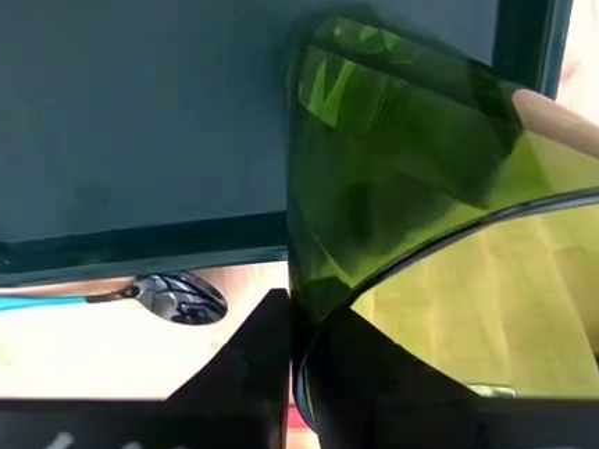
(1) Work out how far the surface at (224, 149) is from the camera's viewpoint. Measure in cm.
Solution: About 23.8 centimetres.
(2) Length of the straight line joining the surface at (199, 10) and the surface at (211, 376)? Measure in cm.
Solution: About 19.1 centimetres apart.
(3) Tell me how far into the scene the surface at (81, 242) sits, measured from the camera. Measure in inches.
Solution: Around 9.8 inches.
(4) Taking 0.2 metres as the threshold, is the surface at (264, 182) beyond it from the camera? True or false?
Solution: True
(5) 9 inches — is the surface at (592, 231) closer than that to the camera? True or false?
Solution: True
